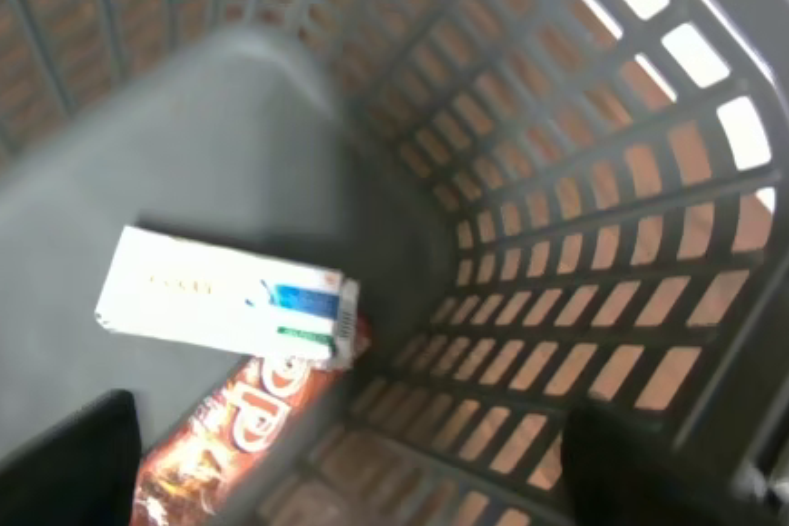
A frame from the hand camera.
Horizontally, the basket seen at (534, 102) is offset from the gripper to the right.
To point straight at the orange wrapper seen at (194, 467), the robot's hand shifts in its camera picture down.
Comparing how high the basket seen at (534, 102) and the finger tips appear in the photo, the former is higher.
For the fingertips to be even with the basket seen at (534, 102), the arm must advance 21.7 centimeters.
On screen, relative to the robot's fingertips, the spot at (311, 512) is lower.
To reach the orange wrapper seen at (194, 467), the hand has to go left.
